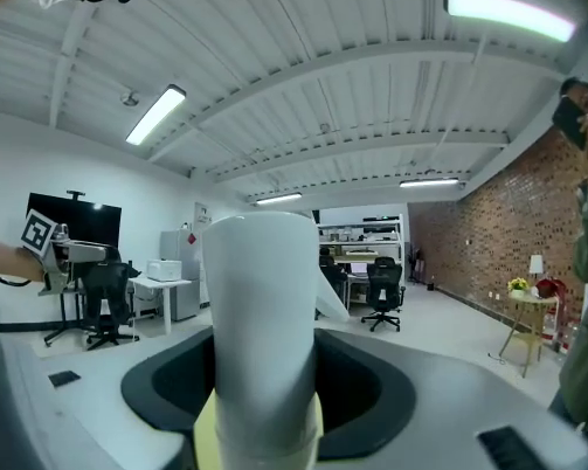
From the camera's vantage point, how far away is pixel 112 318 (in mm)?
1053

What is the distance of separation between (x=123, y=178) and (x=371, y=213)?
7.190 m

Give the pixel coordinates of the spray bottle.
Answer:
[261, 331]

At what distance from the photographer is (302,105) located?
190.5cm

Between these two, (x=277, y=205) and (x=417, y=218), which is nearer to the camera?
(x=277, y=205)

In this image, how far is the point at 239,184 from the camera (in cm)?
410.2

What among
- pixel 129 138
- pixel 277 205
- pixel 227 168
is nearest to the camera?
pixel 129 138

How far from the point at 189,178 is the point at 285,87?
2.688 metres

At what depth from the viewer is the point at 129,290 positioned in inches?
56.63

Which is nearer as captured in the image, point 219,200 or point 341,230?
point 219,200

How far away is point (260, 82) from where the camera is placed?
4.878ft

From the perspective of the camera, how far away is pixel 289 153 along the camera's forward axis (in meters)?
2.968

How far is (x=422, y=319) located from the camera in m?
2.667

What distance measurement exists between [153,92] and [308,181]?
342.9 cm

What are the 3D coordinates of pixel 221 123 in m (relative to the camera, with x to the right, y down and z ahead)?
(-0.944, -1.548, 2.070)

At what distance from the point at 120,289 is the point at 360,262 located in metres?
3.846

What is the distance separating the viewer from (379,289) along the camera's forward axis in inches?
98.37

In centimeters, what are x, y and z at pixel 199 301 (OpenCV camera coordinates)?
(-163.4, 116.3, 269.1)
